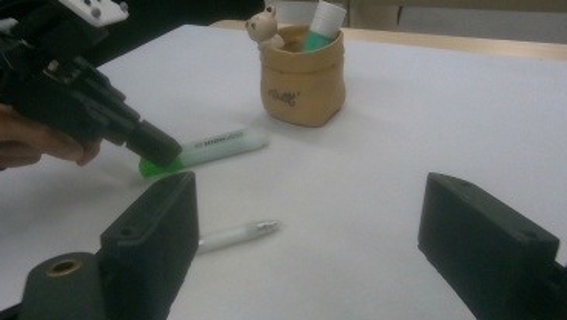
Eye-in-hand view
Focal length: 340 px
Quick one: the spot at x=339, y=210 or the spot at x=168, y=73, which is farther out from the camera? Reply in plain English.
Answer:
Looks like the spot at x=168, y=73.
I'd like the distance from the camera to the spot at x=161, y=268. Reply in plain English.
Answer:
Close to 7.1 centimetres.
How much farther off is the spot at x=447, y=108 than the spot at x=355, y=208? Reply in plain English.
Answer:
My estimate is 8.1 centimetres.
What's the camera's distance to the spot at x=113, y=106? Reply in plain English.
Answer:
Estimated at 26.8 centimetres.
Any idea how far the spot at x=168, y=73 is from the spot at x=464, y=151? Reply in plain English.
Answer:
Close to 40.3 centimetres.
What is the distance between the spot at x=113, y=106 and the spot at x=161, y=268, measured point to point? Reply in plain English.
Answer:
Approximately 23.6 centimetres.
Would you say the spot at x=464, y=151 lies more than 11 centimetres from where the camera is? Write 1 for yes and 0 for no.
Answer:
1
